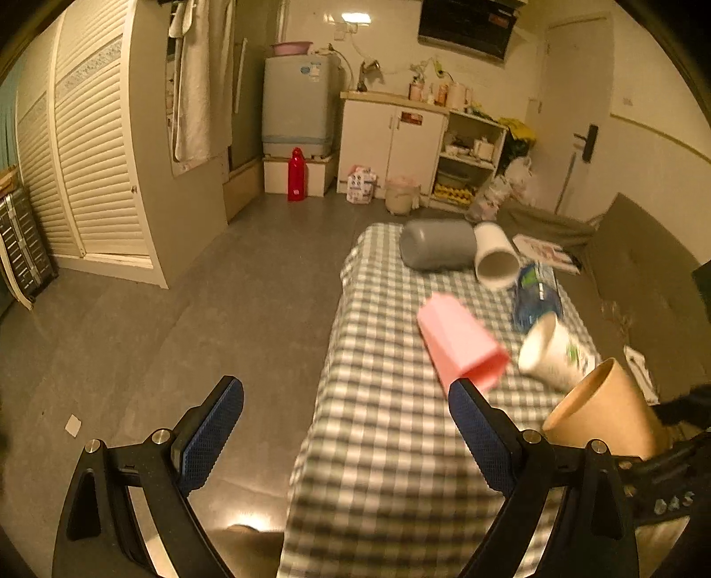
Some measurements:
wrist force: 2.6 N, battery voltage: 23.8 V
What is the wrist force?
2.6 N

What's the spatial distance between the pink cup at (460, 344) and the white printed cup at (554, 351)?
~11.4cm

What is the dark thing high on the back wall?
A wall-mounted screen, like a TV

I want to know how far the pink cup at (460, 344) is from the camera.
~21.3cm

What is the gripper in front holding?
Nothing, it's open and empty

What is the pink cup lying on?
The pink cup is lying on a checked tablecloth.

